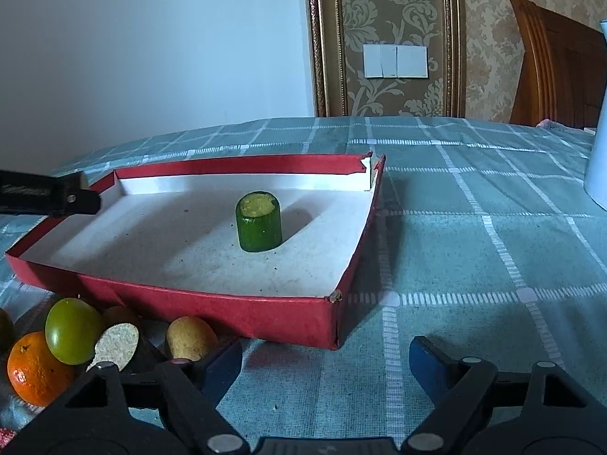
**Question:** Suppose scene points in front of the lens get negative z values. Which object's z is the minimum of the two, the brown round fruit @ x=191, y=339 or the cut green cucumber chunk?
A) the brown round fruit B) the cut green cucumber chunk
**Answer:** B)

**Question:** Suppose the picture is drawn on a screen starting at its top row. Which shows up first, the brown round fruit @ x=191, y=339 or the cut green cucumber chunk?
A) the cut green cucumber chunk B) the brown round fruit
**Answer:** A)

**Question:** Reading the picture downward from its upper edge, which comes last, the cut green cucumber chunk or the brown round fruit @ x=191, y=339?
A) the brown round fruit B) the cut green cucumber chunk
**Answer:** A)

